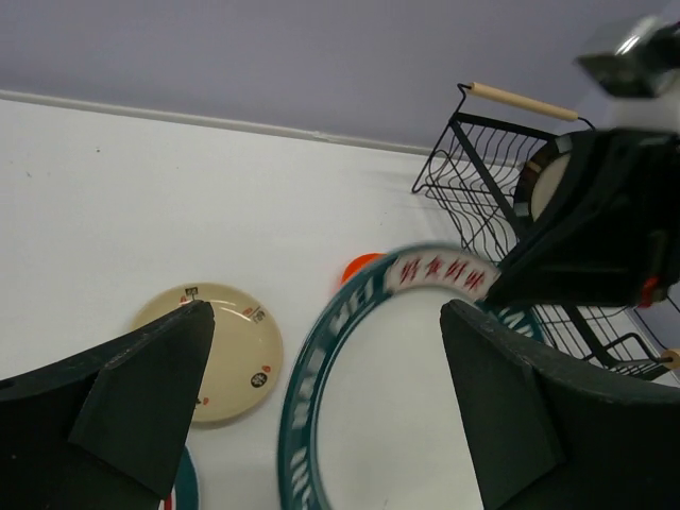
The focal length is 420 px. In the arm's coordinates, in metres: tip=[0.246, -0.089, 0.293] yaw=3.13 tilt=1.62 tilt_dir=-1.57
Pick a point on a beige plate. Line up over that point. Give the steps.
Beige plate: pixel (247, 353)
Where the gripper would land: (218, 493)
Gap right in the picture ≈ 0.004 m
Gap up in the picture ≈ 0.132 m
Picture right, in the arm's axes = (cos(yaw), sin(yaw)) = (cos(3.13), sin(3.13)) = (-1.000, 0.012)
Picture up, in the arm's axes = (-sin(yaw), cos(yaw)) = (-0.012, -1.000)
Move = gap right * picture right + gap up * picture up = 0.004 * (-1.000, 0.012) + 0.132 * (-0.012, -1.000) = (-0.006, -0.132) m
Goal = tip + move = (0.246, -0.089) + (-0.006, -0.132) = (0.240, -0.221) m
Length of the move = sqrt((-0.006)^2 + (-0.132)^2) = 0.132 m
Already lined up (within 0.02 m)? 0.132 >= 0.02, so no
